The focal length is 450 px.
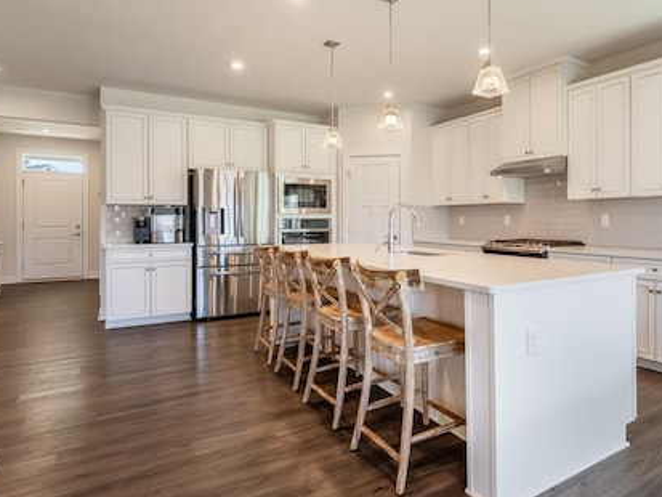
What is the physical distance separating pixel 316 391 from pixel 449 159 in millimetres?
3654

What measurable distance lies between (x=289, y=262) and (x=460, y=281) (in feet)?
5.97

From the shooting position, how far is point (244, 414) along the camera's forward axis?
288 cm

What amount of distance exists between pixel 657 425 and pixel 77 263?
950 cm

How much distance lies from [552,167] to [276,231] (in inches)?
130

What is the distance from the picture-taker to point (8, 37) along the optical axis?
159 inches

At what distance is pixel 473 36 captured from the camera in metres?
3.58

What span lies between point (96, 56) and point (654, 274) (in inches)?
202

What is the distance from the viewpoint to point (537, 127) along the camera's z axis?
4.20 metres

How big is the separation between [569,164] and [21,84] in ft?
19.6

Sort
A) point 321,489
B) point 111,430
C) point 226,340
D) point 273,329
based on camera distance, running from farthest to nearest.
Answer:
1. point 226,340
2. point 273,329
3. point 111,430
4. point 321,489

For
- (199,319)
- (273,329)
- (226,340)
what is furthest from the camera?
(199,319)

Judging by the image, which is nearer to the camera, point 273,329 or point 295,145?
point 273,329

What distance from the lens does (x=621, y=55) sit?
374 cm

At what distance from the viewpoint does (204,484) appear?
2.18 meters

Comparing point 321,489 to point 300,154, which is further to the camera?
point 300,154

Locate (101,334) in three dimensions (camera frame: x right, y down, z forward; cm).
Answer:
(-226, 84, 499)

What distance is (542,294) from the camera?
1.90 meters

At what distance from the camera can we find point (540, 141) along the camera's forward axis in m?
4.17

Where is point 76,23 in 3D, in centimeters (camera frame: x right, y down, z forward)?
(-194, -176, 366)

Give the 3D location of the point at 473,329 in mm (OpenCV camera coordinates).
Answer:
(613, 339, 1893)
